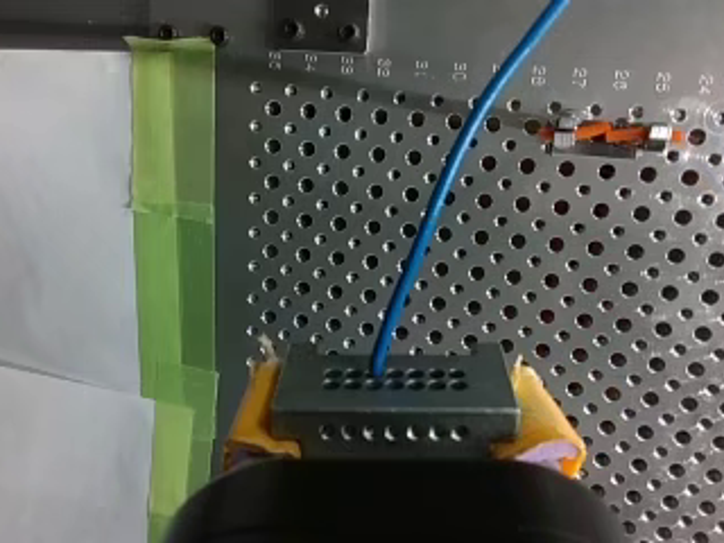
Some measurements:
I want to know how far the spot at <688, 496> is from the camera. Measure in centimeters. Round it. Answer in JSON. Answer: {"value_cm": 38}
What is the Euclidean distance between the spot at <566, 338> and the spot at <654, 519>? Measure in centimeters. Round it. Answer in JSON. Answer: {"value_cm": 12}
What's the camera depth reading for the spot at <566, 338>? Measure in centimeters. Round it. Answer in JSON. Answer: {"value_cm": 37}
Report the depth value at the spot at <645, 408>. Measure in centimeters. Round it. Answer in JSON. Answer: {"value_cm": 37}
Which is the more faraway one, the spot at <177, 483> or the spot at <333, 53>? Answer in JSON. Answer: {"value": "spot at <177, 483>"}
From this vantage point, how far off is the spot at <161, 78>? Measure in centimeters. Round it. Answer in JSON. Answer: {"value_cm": 39}
